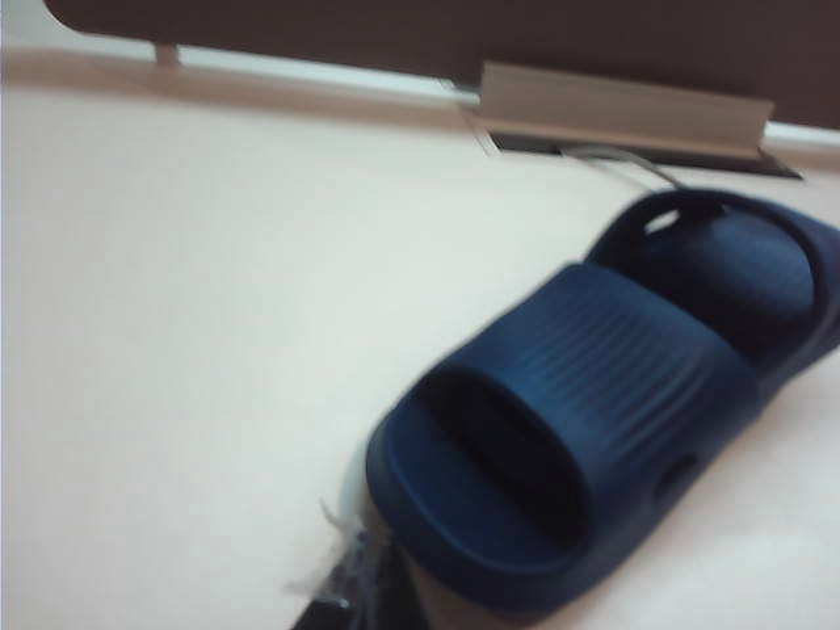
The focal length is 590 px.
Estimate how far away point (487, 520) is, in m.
0.22
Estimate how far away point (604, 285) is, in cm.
26.6
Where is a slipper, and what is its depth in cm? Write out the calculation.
Position in the image: (544, 446)
Edges: (529, 298), (701, 470)
Span in pixels = √((701 − 529)² + (470 − 298)²) = 243 px
Actual span ≈ 10.0 cm
Distance from the camera = focal length × actual span ÷ span in pixels = 590 × 10.0 ÷ 243 = 24.3 cm
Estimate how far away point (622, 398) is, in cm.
22.7
